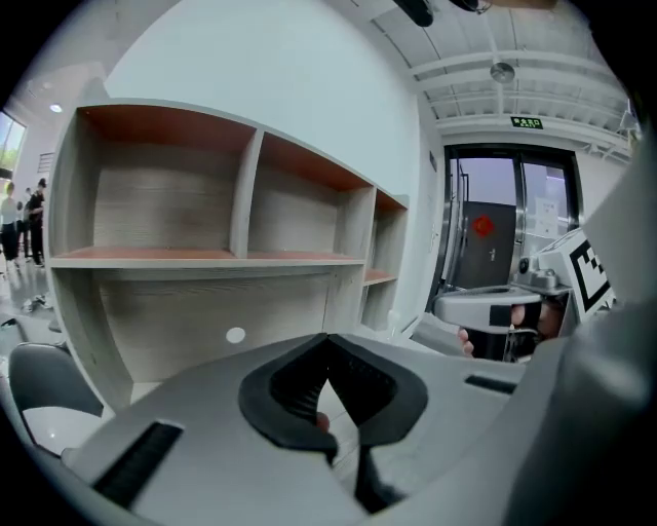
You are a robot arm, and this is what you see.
Q1. What is the distance between the camera and pixel 203,228? Report lengths in cm.
A1. 26.6 cm

Q2. What is the distance between the camera and pixel 336,273? Report lengths in cm.
A2. 49.3 cm

Q3. What is the distance between the camera and pixel 225,274? Report lengths in cm.
A3. 30.2 cm

Q4. What is the distance between the camera and pixel 266,249? Report lengths in cm.
A4. 36.5 cm

Q5. What is the distance between the camera and pixel 233,348? Report lengths in cm.
A5. 34.6 cm

Q6. What is the distance between the camera and pixel 436,193? Report lengths in cm.
A6. 150.3 cm

Q7. What's the depth of pixel 434,195 in this frame? Report lengths in cm.
A7. 142.7 cm

